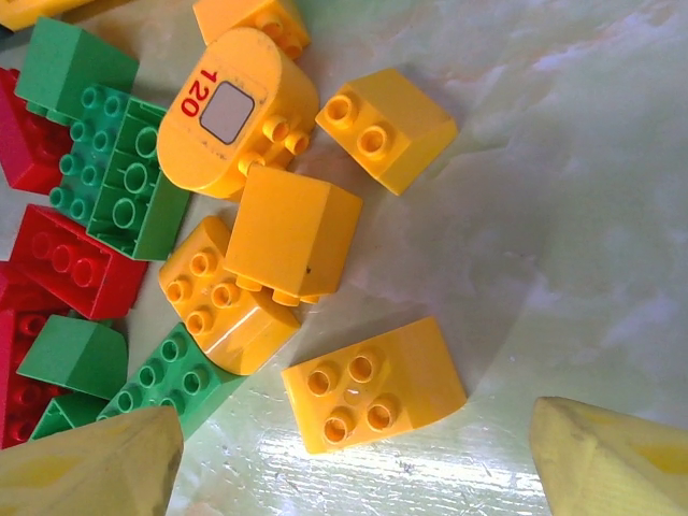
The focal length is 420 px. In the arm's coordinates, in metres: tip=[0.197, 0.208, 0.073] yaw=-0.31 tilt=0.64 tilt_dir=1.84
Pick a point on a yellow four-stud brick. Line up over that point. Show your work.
Yellow four-stud brick: pixel (371, 384)
Going straight down, the gripper lands at: (407, 382)
Offset right in the picture ≈ -0.011 m
Offset up in the picture ≈ 0.000 m
Picture right, in the arm's axes = (cos(yaw), sin(yaw)) = (cos(-0.31), sin(-0.31)) = (0.952, -0.305)
Picture up, in the arm's axes = (-sin(yaw), cos(yaw)) = (0.305, 0.952)
Move = offset right × picture right + offset up × picture up = -0.011 × (0.952, -0.305) + 0.000 × (0.305, 0.952) = (-0.010, 0.003) m
New position = tip + move = (0.197, 0.208) + (-0.010, 0.003) = (0.187, 0.211) m
Length of the move = √((-0.010)² + 0.003²) = 0.010 m
Lined up before the move (within 0.02 m)? 0.010 < 0.02, so yes
